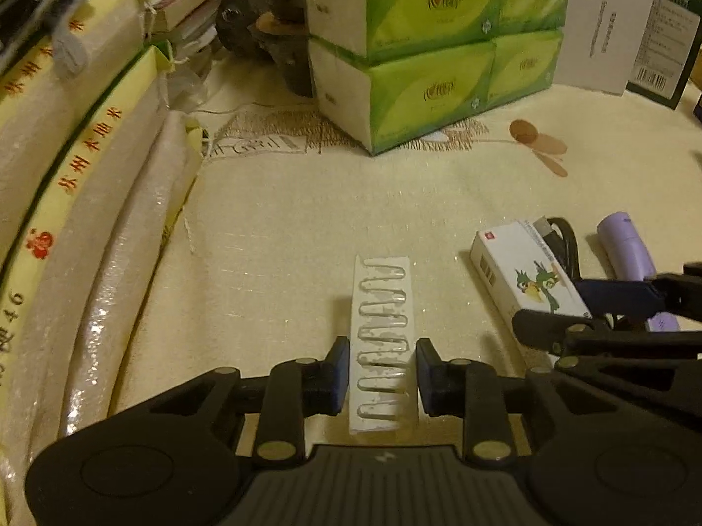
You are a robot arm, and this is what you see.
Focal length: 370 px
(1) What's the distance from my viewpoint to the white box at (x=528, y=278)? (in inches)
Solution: It's 7.2 inches away.
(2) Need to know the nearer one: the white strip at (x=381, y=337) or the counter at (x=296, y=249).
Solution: It looks like the white strip is nearer.
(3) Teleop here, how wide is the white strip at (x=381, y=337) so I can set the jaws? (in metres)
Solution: Around 0.025 metres across.
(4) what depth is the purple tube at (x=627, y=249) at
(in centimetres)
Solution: The purple tube at (x=627, y=249) sits about 21.0 centimetres away.
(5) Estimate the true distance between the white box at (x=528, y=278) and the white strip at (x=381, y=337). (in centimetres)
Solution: Straight line: 9.0 centimetres.
